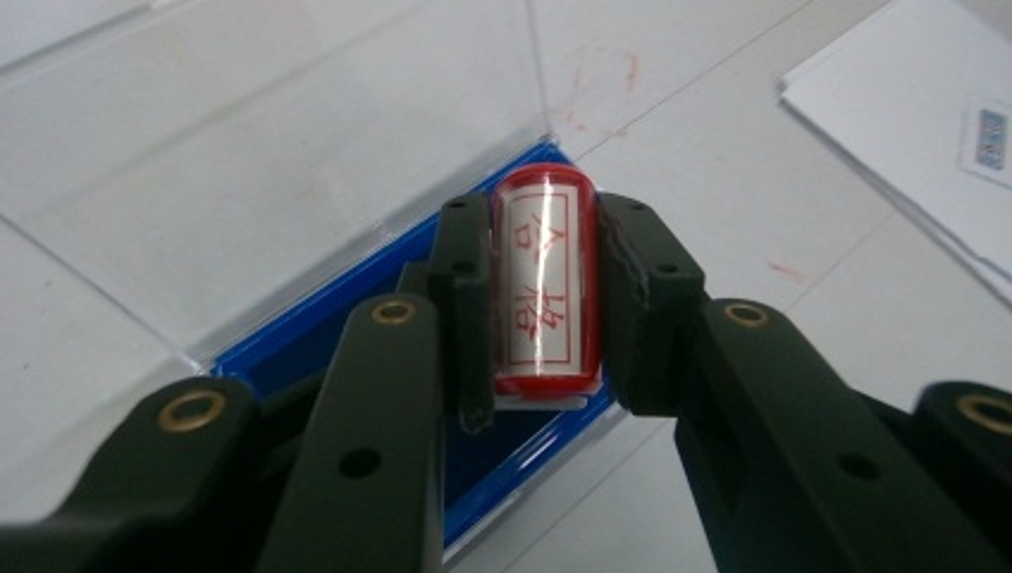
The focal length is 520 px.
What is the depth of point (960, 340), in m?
0.183
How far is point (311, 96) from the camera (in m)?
0.205
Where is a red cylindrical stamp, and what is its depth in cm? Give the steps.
Position in the image: (542, 199)
Edge pixels: (542, 165), (547, 397)
Size in pixels = √((547 − 542)² + (397 − 165)²) = 232 px
Actual size ≈ 4.8 cm
Distance = focal length × actual size / size in pixels = 520 × 4.8 / 232 = 10.8 cm
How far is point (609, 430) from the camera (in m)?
0.166
